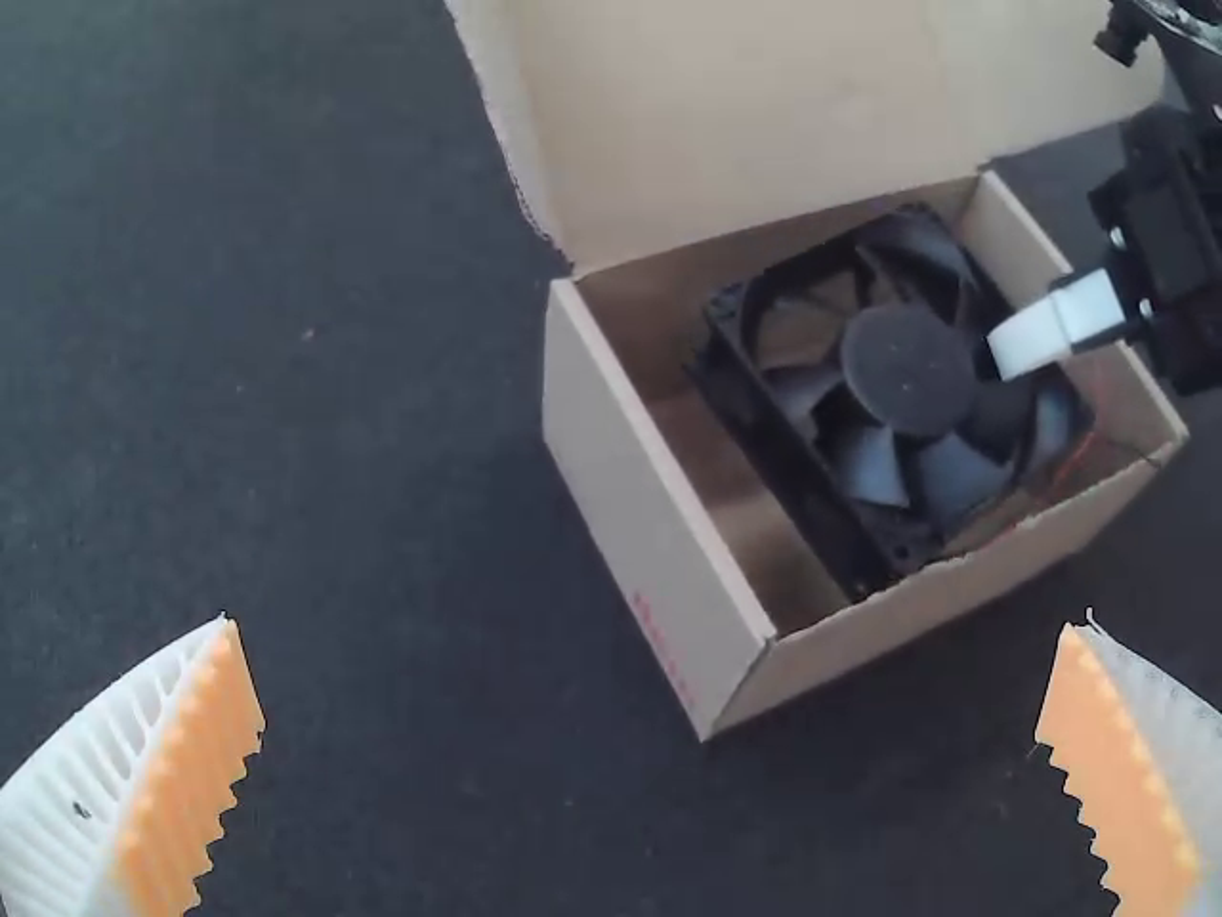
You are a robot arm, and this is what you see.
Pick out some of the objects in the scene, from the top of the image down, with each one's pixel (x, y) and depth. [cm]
1. open cardboard box: [676, 151]; 32.0 cm
2. black cooling fan: [856, 373]; 29.6 cm

